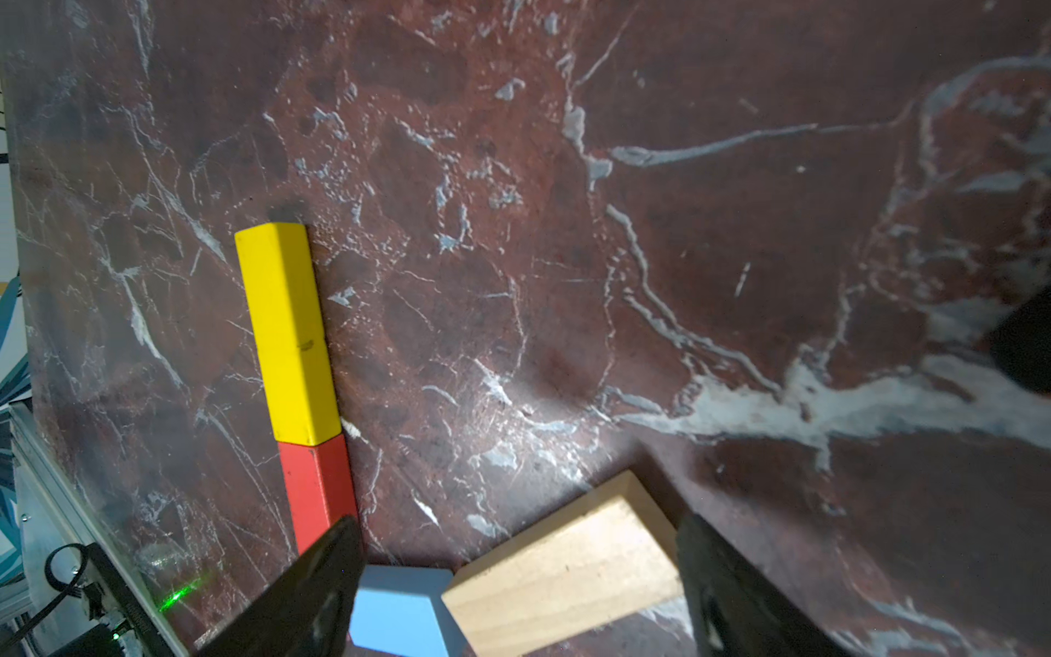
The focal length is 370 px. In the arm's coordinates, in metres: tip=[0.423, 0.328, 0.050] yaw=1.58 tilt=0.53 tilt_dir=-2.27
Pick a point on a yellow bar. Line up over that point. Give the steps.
Yellow bar: at (271, 245)
Where the gripper would land: (560, 467)
Error right in the image ≈ -0.121 m
Error up in the image ≈ 0.072 m
Image right, in the arm's axes = (cos(yaw), sin(yaw)) = (cos(1.58), sin(1.58)) = (-0.009, 1.000)
Image up, in the arm's axes = (-sin(yaw), cos(yaw)) = (-1.000, -0.009)
Move = error right × image right + error up × image up = -0.121 × (-0.009, 1.000) + 0.072 × (-1.000, -0.009) = (-0.071, -0.122) m
Goal = tip + move = (0.423, 0.328) + (-0.071, -0.122) = (0.352, 0.206) m
Distance to move = √((-0.071)² + (-0.122)²) = 0.141 m
Already lined up (within 0.02 m)? 0.141 ≥ 0.02, so no
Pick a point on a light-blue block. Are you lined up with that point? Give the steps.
Light-blue block: at (403, 621)
Where the gripper would land: (560, 467)
Error right in the image ≈ -0.064 m
Error up in the image ≈ -0.072 m
Image right, in the arm's axes = (cos(yaw), sin(yaw)) = (cos(1.58), sin(1.58)) = (-0.009, 1.000)
Image up, in the arm's axes = (-sin(yaw), cos(yaw)) = (-1.000, -0.009)
Move = error right × image right + error up × image up = -0.064 × (-0.009, 1.000) + (-0.072) × (-1.000, -0.009) = (0.073, -0.063) m
Goal = tip + move = (0.423, 0.328) + (0.073, -0.063) = (0.496, 0.265) m
Distance to move = √(0.073² + (-0.063)²) = 0.096 m
Lined up (within 0.02 m)? 0.096 ≥ 0.02, so no
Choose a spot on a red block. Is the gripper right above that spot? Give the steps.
Red block: at (319, 484)
Where the gripper would land: (560, 467)
Error right in the image ≈ -0.108 m
Error up in the image ≈ -0.026 m
Image right, in the arm's axes = (cos(yaw), sin(yaw)) = (cos(1.58), sin(1.58)) = (-0.009, 1.000)
Image up, in the arm's axes = (-sin(yaw), cos(yaw)) = (-1.000, -0.009)
Move = error right × image right + error up × image up = -0.108 × (-0.009, 1.000) + (-0.026) × (-1.000, -0.009) = (0.027, -0.108) m
Goal = tip + move = (0.423, 0.328) + (0.027, -0.108) = (0.450, 0.220) m
Distance to move = √(0.027² + (-0.108)²) = 0.111 m
Lined up (within 0.02 m)? 0.111 ≥ 0.02, so no
